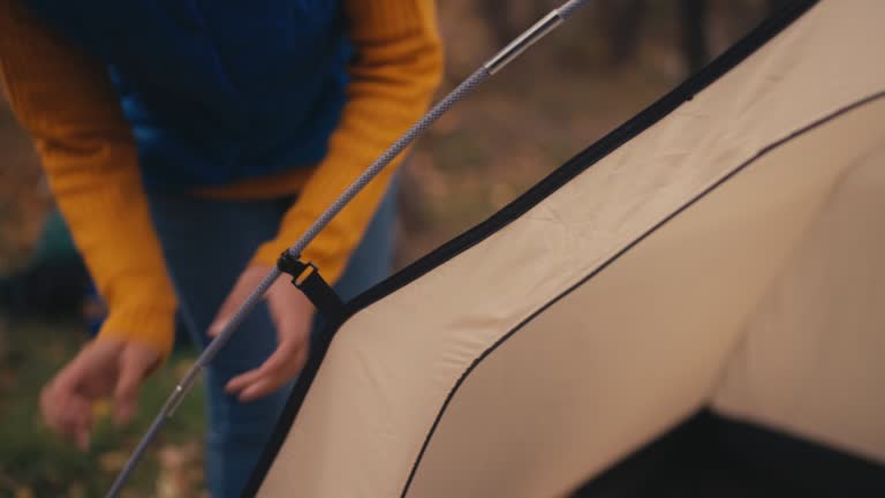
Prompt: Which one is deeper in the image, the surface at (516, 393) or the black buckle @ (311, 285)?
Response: surface at (516, 393)

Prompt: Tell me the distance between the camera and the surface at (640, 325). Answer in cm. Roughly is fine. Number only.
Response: 130

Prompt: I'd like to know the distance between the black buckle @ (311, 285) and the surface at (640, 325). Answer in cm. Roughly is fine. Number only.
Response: 47

